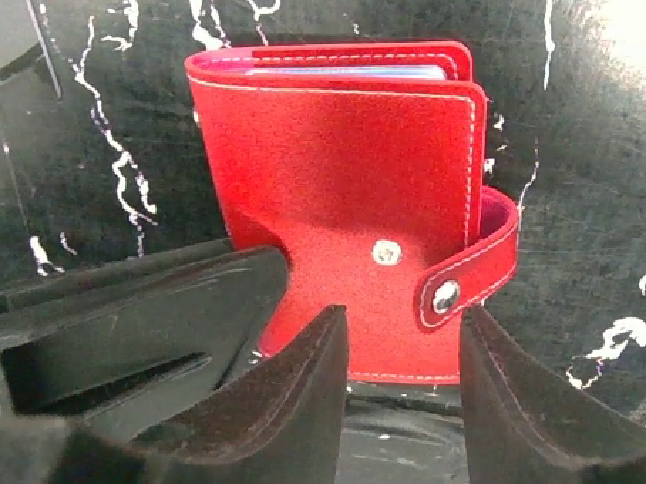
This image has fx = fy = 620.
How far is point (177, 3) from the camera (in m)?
0.16
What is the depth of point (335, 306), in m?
0.14
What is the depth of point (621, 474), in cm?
4.2
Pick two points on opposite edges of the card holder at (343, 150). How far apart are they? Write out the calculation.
True span ≈ 10.3 cm
Edge pixels: (326, 46), (412, 382)
Apparent span = √((412 - 326)² + (382 - 46)²) = 347 px
